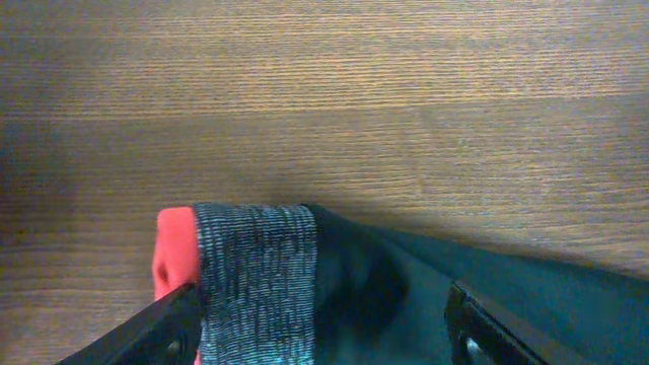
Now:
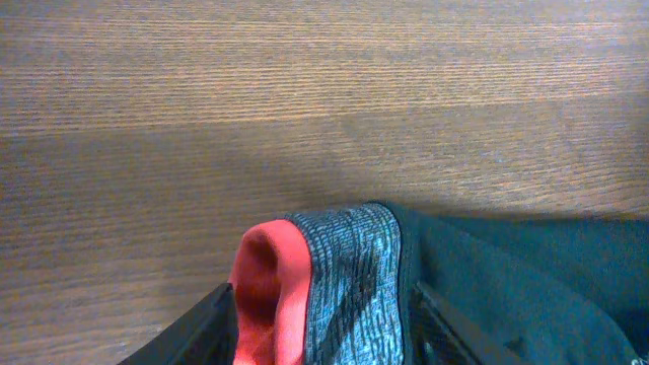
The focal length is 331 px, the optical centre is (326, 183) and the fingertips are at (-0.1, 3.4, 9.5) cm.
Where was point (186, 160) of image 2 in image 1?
[270, 145]
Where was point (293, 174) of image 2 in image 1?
[369, 162]
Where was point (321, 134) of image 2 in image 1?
[399, 124]
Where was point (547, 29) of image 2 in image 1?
out of view
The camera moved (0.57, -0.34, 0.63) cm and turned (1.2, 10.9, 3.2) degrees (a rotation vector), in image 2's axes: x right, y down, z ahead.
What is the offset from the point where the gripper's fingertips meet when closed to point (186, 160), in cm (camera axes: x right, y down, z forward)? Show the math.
Same point in image 1: (270, 145)
Lens distortion: small, but the parallax is too slight for a reliable depth
Depth by eye ≈ 17.0 cm
Right of the camera = (x − centre x) × depth / focal length = (186 − 326) × 17.0 / 331 = -7.2 cm
Down from the camera = (y − centre y) × depth / focal length = (160 − 183) × 17.0 / 331 = -1.2 cm
Offset = (right, down, depth) − fingertips = (-7.2, -1.2, 17.0) − (-0.1, 3.4, 9.5) = (-7.1, -4.6, 7.5) cm
Between the fingers? no
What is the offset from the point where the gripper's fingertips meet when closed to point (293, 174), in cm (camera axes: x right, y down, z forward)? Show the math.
Same point in image 1: (369, 162)
Lens distortion: small
Without the rotation = (369, 162) rotated by (-1.2, -10.9, -3.2) degrees = (305, 168)
Shift in x = 305 − 293 = 12 px
Pixels from centre = 305 − 326 = -21 px
Depth = (focal length × move right − pixels from centre × move ahead) / shift = (331 × 0.57 − (-21) × 0.63) / 12 = (188.67 − (-13.23)) / 12 = 201.9 / 12 = 16.8 cm
Right of the camera = (x − centre x) × depth / focal length = (293 − 326) × 16.8 / 331 = -1.7 cm
Down from the camera = (y − centre y) × depth / focal length = (174 − 183) × 16.8 / 331 = -0.5 cm
Offset = (right, down, depth) − fingertips = (-1.7, -0.5, 16.8) − (-0.1, 3.4, 9.5) = (-1.6, -3.9, 7.3) cm
Between the fingers? no
